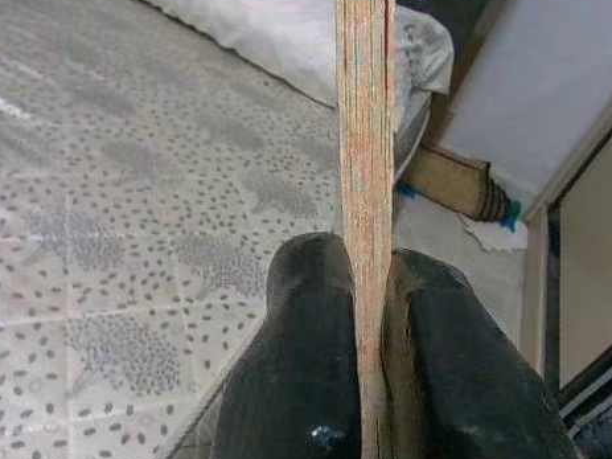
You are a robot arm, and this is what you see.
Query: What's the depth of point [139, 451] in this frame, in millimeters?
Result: 423
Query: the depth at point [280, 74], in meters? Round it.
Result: 0.96
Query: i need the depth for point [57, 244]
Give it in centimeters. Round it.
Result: 54
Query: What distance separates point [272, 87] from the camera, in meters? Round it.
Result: 0.95
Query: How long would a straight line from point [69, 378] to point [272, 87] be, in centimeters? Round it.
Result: 64
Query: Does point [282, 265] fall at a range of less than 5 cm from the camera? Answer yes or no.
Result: No
